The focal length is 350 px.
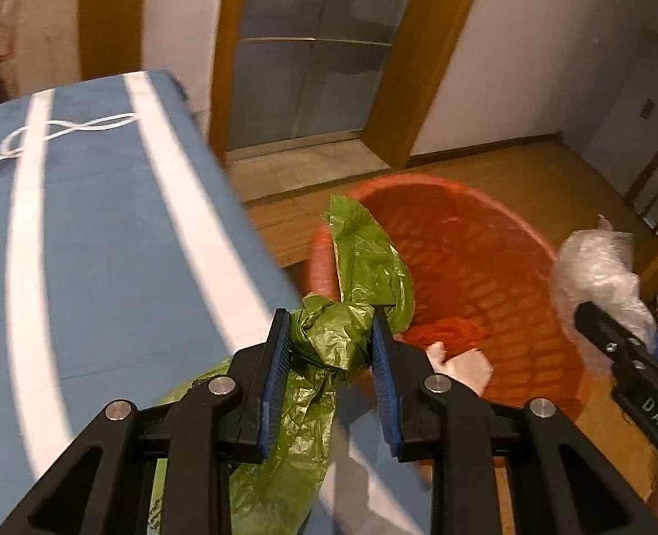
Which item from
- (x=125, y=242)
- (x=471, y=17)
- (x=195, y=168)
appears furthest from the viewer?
(x=471, y=17)

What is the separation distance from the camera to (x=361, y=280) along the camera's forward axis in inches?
5.52

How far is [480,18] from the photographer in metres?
1.156

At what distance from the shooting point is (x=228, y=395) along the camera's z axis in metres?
0.074

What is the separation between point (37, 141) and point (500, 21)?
183.9cm

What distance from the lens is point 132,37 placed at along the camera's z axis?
1.888 feet

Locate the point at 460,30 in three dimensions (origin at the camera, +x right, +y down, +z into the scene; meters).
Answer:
(0.552, -0.964, 1.125)

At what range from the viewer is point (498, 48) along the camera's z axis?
1.387 metres

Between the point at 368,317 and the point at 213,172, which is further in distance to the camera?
the point at 213,172

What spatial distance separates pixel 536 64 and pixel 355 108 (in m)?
1.337

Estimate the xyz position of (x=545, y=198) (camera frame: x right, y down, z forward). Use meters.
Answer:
(1.478, -0.433, 2.022)

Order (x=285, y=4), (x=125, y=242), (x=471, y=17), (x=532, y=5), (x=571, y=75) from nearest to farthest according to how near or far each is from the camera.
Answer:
(x=125, y=242) < (x=285, y=4) < (x=471, y=17) < (x=532, y=5) < (x=571, y=75)

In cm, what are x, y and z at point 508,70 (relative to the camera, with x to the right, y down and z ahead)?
(104.8, -111.2, 158.7)

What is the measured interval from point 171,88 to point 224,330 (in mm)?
314

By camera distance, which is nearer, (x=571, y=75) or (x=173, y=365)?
(x=173, y=365)

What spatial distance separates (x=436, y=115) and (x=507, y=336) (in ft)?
4.885

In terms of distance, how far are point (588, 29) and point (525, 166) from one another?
1.367m

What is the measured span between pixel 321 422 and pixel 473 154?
7.725 ft

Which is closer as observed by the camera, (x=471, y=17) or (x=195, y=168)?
(x=195, y=168)

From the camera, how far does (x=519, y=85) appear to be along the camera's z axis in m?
1.783

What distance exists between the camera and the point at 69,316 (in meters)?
0.158

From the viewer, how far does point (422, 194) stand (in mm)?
344

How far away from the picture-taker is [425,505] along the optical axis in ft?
0.475
